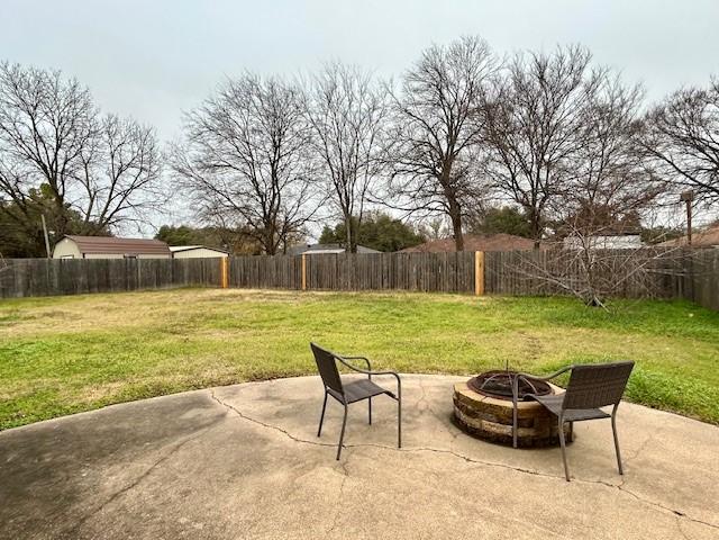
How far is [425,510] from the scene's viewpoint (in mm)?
2111

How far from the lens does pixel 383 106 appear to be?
2262 cm

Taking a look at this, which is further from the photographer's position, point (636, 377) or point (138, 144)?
point (138, 144)

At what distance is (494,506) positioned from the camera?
2133mm

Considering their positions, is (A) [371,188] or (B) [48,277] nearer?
(B) [48,277]

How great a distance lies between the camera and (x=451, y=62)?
19.3 metres

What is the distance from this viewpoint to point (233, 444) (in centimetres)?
291

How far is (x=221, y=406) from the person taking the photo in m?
3.71

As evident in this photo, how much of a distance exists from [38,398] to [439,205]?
17422mm

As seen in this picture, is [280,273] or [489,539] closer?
[489,539]

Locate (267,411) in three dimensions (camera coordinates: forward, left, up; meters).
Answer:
(3.58, 0.81, -1.25)

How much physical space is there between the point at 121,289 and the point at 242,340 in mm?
14740

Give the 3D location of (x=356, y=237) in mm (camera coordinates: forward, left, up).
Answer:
(25141, 175, 1991)

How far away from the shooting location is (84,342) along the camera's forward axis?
22.7 ft

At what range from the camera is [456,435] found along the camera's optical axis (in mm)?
3004

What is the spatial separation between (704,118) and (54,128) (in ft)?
106

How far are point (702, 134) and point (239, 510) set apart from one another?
72.3 feet

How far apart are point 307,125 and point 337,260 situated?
10.7 m

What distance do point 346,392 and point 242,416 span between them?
1.07 meters

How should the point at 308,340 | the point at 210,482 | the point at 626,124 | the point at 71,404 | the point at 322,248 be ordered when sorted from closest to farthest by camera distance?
the point at 210,482, the point at 71,404, the point at 308,340, the point at 626,124, the point at 322,248

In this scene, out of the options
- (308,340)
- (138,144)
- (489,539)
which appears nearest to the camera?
(489,539)

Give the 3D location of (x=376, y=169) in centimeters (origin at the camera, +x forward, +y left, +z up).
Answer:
(2106, -91, 524)

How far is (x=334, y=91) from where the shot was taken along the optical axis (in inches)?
909
